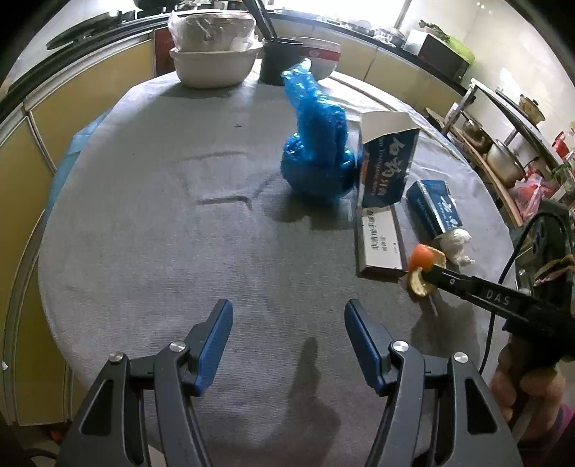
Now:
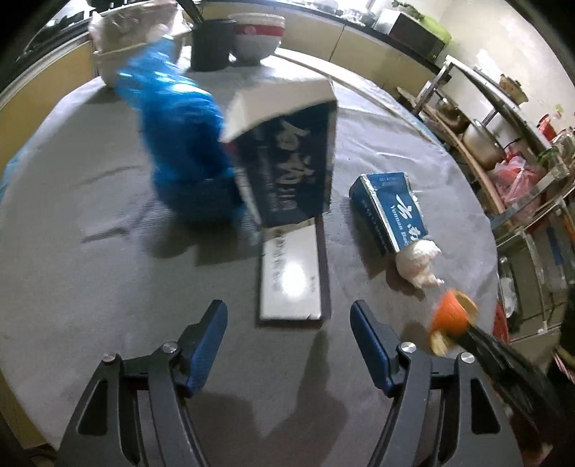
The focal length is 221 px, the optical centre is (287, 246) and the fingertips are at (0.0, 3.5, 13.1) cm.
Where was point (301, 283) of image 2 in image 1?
[388, 246]
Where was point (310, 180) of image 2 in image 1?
[397, 176]
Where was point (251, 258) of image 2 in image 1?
[349, 229]
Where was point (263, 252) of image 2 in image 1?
[362, 223]
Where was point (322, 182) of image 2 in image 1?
[402, 179]
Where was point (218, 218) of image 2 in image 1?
[326, 198]
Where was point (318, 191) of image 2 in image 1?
[399, 185]
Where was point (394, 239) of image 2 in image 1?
[441, 224]
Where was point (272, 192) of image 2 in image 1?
[376, 180]
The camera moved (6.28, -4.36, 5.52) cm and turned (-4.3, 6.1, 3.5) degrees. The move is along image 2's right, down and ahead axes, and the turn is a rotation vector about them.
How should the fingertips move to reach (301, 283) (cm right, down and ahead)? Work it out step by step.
Match in image 1: (388, 246)
Lens distortion: too large to triangulate
Estimated depth ≈ 14.1 cm
Right of the camera = (x - centre x) · depth / focal length = (301 - 287) · 14.1 / 221 = 0.9 cm
Down from the camera = (y - centre y) · depth / focal length = (283 - 246) · 14.1 / 221 = 2.4 cm
Offset = (right, down, depth) - fingertips = (0.9, 2.4, 14.1) - (0.0, 3.5, 13.1) = (0.9, -1.1, 1.0) cm
Would closing now pinch that exact spot? maybe
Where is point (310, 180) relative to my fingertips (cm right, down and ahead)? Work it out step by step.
Match in image 1: (397, 176)
Lens distortion: too large to triangulate
Estimated depth ≈ 12.3 cm
Right of the camera = (x - centre x) · depth / focal length = (310 - 287) · 12.3 / 221 = 1.3 cm
Down from the camera = (y - centre y) · depth / focal length = (180 - 246) · 12.3 / 221 = -3.7 cm
Offset = (right, down, depth) - fingertips = (1.3, -3.7, 12.3) - (0.0, 3.5, 13.1) = (1.3, -7.2, -0.8) cm
Would closing now pinch that exact spot? no
